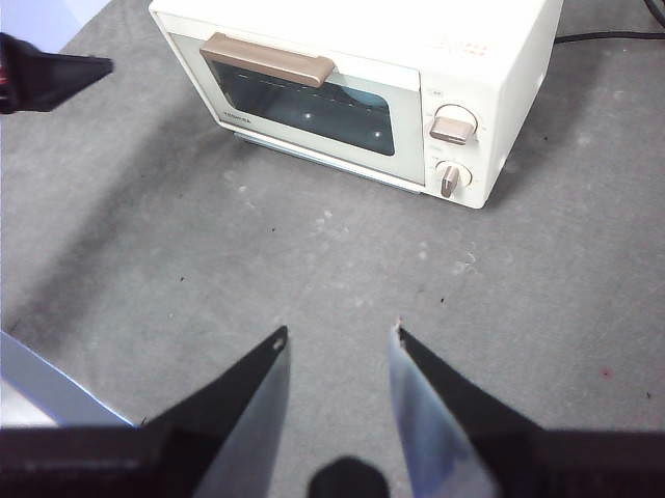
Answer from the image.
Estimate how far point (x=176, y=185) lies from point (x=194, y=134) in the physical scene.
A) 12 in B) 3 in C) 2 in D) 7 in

B

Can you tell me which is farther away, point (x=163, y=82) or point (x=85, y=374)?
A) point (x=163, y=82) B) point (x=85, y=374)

A

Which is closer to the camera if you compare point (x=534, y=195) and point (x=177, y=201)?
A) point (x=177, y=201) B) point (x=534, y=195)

B

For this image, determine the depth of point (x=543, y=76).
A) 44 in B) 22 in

B

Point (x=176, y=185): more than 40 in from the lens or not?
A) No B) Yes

A

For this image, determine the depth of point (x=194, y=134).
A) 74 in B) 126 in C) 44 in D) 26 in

D

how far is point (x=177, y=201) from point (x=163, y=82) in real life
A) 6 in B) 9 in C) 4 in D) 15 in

B

